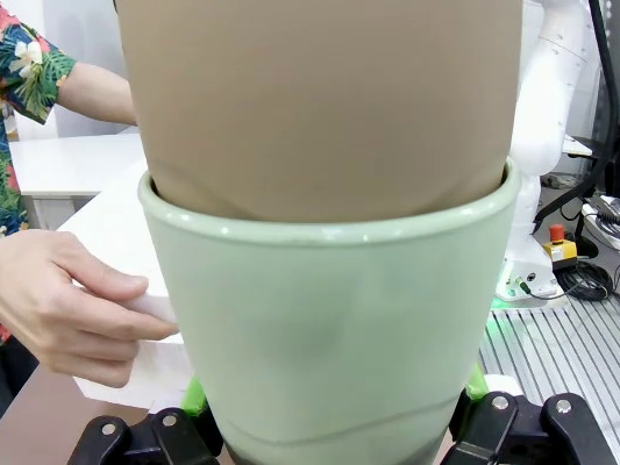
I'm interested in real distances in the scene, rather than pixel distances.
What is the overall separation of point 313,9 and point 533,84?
74.9 centimetres

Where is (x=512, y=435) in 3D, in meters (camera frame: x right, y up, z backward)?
(0.049, -0.049, -0.085)

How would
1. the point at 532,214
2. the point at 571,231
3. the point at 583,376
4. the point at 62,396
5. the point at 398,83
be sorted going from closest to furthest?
the point at 398,83
the point at 62,396
the point at 583,376
the point at 532,214
the point at 571,231

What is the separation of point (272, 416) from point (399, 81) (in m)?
0.066

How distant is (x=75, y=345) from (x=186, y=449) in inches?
7.26

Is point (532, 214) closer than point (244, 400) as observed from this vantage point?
No

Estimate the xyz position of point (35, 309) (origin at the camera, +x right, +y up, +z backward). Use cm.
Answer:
(-16.3, -4.7, -21.2)

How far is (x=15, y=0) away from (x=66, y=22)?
0.964 feet

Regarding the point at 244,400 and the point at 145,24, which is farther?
the point at 244,400

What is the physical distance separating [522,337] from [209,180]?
835 millimetres

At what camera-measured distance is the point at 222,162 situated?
61 mm

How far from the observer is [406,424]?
8.2cm

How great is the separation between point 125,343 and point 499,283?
2.620ft

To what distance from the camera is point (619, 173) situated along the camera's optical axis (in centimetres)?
211.7

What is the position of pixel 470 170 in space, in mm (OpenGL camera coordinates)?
(25, 10, -63)

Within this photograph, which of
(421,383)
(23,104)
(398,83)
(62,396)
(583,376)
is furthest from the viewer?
(583,376)

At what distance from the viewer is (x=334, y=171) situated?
0.194 ft

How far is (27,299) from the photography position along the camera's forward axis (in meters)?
0.216

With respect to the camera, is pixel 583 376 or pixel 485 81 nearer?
pixel 485 81

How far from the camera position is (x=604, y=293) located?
0.833m

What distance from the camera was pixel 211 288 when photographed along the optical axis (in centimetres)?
6.8

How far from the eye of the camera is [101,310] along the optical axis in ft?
0.746

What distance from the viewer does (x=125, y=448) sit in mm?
87
